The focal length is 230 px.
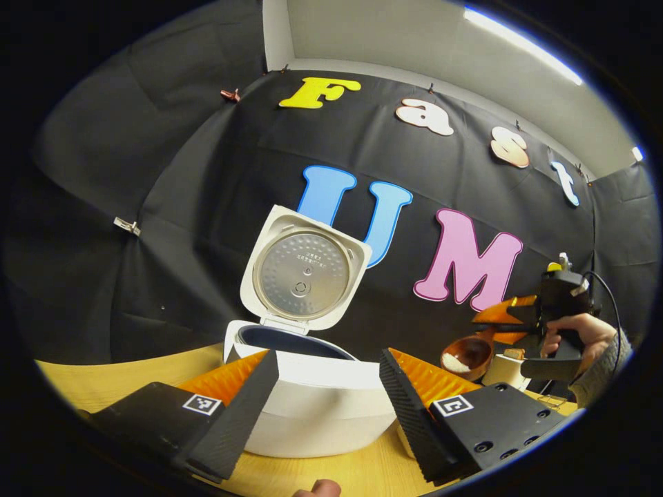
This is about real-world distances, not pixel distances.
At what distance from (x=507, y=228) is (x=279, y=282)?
725 millimetres

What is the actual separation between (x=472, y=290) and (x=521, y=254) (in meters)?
0.248

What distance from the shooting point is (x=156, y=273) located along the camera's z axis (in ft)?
1.767

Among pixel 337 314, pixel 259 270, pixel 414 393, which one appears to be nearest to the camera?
pixel 414 393

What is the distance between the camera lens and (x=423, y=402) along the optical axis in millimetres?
69

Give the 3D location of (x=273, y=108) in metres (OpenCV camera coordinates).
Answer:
(-0.236, -0.660, 0.721)

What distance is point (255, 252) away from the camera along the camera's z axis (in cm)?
39.9

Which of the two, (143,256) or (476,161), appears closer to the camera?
(143,256)

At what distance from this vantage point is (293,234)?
0.426 meters

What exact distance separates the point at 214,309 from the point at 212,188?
454 mm

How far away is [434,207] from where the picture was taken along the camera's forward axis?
600 millimetres

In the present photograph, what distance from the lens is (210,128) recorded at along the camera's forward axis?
2.142 feet

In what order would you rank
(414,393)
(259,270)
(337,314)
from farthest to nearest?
(337,314) → (259,270) → (414,393)

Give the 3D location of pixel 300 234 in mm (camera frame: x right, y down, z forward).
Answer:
(-62, -32, 430)

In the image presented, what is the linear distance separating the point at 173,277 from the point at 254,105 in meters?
0.838

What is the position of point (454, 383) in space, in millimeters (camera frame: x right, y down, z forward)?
(64, 78, 80)

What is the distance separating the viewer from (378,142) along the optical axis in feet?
2.166

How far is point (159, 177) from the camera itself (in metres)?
0.541

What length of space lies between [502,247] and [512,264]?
7.8 cm

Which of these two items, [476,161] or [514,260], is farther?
[476,161]

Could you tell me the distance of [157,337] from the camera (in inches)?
19.41

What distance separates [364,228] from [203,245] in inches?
20.04

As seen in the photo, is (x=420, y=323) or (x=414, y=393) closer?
(x=414, y=393)
